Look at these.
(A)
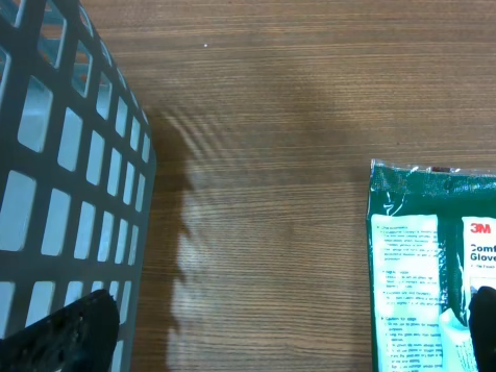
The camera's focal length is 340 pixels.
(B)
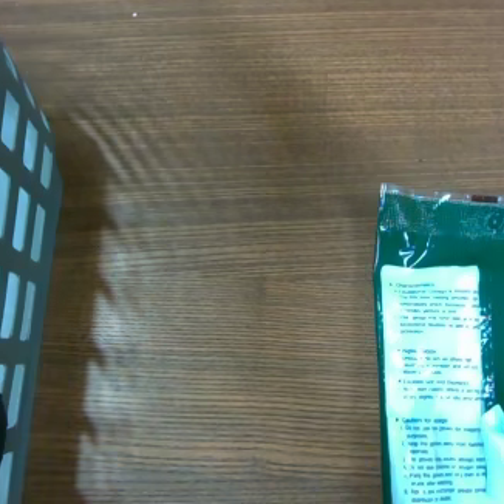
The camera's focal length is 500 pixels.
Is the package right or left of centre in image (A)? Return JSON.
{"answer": "right"}
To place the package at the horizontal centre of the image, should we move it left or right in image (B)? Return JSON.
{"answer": "left"}
